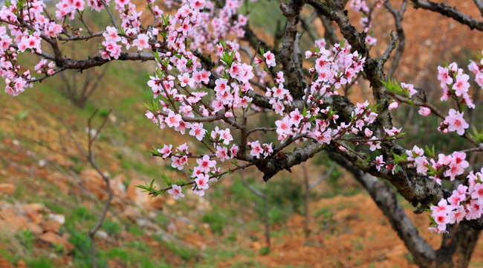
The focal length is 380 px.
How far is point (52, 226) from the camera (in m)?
5.723
